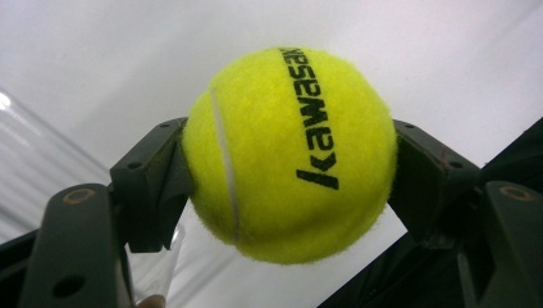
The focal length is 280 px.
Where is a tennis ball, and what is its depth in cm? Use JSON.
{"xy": [288, 136], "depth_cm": 6.8}
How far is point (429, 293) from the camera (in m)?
0.280
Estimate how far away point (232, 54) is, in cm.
17.1
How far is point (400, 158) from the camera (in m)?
0.094
